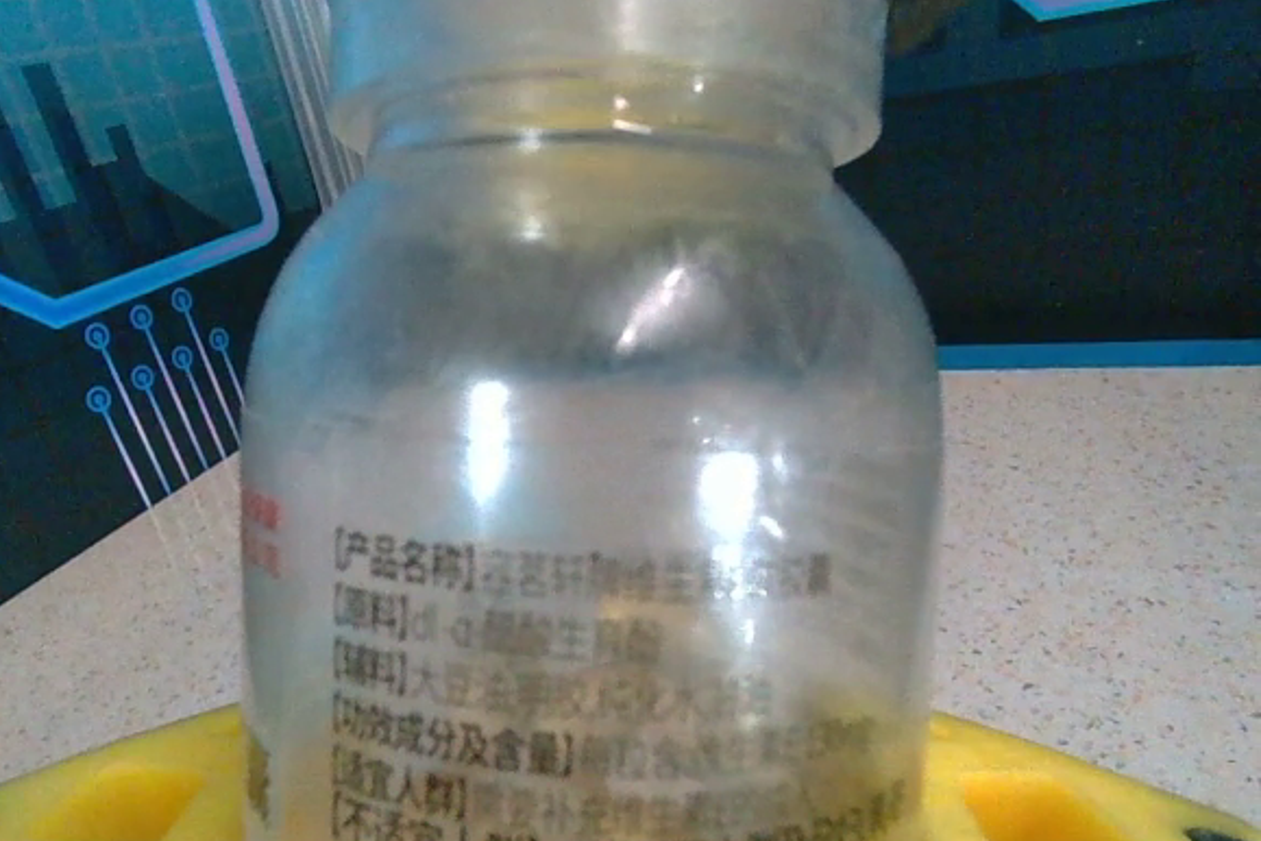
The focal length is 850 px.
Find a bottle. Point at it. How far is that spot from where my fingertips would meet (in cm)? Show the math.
Where the fingertips would meet: at (575, 735), depth ~ 9.3 cm
Bottle: at (591, 462), depth ~ 4.9 cm
Forward = object depth - fingertip depth = 4.9 - 9.3 = -4.4 cm
Right of the fingertips ~ 0.0 cm
Down from the fingertips ~ -3.2 cm
Distance = sqrt(forward**2 + right**2 + down**2) = sqrt((-4.4)**2 + 0.0**2 + (-3.2)**2) = 5.4 cm
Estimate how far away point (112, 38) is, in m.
0.578
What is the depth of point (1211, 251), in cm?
51.3
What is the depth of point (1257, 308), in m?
0.516
